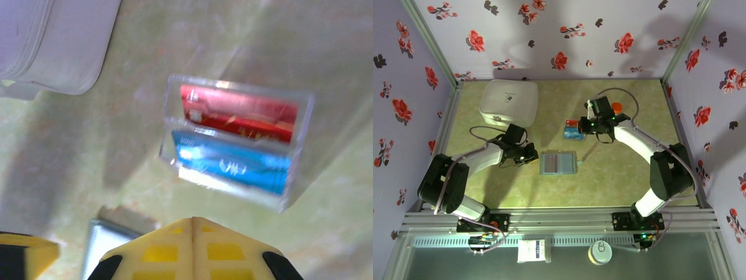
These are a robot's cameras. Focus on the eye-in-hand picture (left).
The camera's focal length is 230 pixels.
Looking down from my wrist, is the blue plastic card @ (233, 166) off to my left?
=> no
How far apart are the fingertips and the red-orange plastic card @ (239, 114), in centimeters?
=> 9.6
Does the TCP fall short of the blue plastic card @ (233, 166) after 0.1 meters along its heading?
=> no
